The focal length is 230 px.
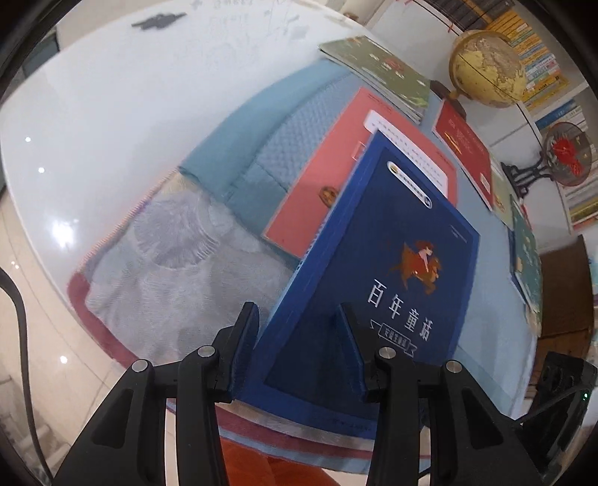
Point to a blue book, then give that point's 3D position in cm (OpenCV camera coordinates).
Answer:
[374, 269], at (5.0, 1.3, 14.3)

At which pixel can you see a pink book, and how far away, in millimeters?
(329,180), 154 millimeters

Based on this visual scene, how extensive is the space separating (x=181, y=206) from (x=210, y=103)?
0.314 ft

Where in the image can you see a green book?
(378, 71)

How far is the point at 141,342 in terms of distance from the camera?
9.5 cm

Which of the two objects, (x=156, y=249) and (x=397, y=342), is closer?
(x=156, y=249)

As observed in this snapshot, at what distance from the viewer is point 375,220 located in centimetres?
15.2

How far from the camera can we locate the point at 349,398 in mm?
116

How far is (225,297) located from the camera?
0.382 ft

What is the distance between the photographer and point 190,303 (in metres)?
0.110

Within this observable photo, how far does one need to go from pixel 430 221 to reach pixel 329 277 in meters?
0.113

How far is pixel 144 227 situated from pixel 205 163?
0.180ft

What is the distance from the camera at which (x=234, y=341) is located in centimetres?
8.2

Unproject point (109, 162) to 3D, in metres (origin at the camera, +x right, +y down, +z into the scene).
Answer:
(-0.130, -0.060, 0.112)

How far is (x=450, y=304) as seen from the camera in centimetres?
16.0

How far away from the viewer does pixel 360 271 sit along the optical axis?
0.139 metres

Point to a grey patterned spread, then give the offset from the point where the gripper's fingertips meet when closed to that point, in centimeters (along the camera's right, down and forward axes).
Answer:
(179, 284), offset (-6.2, -1.6, -2.0)

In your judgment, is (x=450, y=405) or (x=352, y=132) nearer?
(x=450, y=405)

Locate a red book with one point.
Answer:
(465, 150)

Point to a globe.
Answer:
(486,67)

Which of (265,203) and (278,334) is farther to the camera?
(265,203)

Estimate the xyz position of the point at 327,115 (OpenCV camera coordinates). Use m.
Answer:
(0.027, -0.117, 0.177)

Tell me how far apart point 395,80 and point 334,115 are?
18.2cm
